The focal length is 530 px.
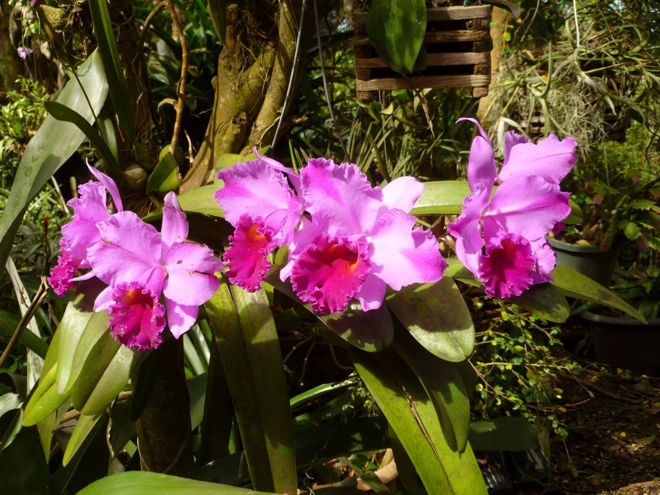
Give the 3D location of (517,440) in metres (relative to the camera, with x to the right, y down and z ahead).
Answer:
(0.31, 0.31, 0.87)

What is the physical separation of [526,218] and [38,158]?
0.67 meters

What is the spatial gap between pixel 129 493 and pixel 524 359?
937mm

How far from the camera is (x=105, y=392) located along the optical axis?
0.59m

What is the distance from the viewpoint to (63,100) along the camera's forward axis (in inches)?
33.4

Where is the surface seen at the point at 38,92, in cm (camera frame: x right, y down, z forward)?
(-96, -51, 176)

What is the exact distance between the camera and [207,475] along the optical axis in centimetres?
81

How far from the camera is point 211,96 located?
68.1 inches

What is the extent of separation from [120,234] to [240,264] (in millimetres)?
130

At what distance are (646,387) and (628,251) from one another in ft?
2.42

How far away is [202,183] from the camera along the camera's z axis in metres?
1.02

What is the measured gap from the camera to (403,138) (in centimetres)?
155

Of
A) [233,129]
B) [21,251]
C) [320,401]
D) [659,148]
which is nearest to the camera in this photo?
[233,129]

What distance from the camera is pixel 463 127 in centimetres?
208

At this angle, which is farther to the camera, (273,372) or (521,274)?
(273,372)

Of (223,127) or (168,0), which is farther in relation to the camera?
(223,127)

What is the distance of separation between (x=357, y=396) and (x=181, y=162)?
0.58 metres

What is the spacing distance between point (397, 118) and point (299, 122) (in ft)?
0.84

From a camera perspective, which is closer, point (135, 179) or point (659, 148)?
point (135, 179)

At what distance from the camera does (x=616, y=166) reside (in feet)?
9.96

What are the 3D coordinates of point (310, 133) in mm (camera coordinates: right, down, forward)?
(-79, -461, 2154)

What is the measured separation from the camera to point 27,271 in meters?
1.60

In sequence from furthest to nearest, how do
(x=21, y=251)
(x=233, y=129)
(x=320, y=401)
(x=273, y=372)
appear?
(x=21, y=251) → (x=320, y=401) → (x=233, y=129) → (x=273, y=372)
